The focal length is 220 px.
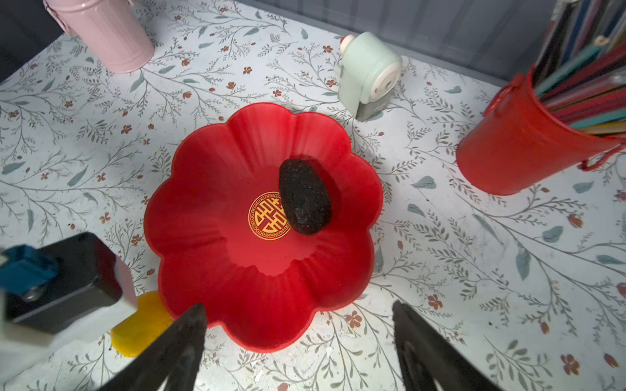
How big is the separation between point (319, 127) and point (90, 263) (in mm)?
240

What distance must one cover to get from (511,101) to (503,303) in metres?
0.197

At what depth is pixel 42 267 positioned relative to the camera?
0.094 meters

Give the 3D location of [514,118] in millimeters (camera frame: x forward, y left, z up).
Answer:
(223, -195, 70)

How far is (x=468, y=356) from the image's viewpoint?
0.233 m

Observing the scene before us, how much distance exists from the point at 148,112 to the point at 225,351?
1.141 ft

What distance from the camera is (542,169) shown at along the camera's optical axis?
23.5 centimetres

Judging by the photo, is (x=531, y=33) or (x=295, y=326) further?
(x=531, y=33)

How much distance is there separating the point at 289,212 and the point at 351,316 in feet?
0.411

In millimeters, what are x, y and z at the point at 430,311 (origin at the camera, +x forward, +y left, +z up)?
(246, -125, -117)

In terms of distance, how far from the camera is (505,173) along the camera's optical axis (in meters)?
0.259

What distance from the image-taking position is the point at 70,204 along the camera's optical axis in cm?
28.4

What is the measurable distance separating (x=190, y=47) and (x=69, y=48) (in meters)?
0.243

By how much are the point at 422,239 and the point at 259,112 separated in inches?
9.98

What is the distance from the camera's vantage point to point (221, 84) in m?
0.360

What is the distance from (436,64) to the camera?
377 millimetres

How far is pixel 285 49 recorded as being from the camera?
1.272ft

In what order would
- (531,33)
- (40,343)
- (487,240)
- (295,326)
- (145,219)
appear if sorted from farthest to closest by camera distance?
(531,33) > (487,240) > (145,219) > (295,326) > (40,343)

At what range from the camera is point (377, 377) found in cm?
22.6

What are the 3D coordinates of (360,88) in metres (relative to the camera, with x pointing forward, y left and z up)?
(0.281, -0.059, 0.127)

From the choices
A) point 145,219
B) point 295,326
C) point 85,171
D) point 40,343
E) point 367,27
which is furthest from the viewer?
point 367,27

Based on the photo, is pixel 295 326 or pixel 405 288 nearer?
pixel 295 326

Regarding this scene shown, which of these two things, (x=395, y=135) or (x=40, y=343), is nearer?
(x=40, y=343)
